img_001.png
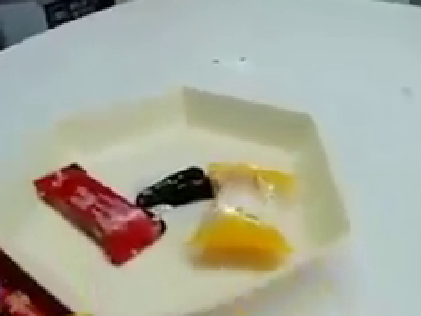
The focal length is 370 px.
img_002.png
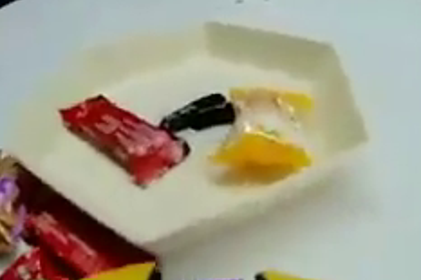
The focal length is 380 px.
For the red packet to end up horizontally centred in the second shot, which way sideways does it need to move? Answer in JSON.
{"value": "right"}
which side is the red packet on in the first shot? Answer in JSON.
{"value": "left"}
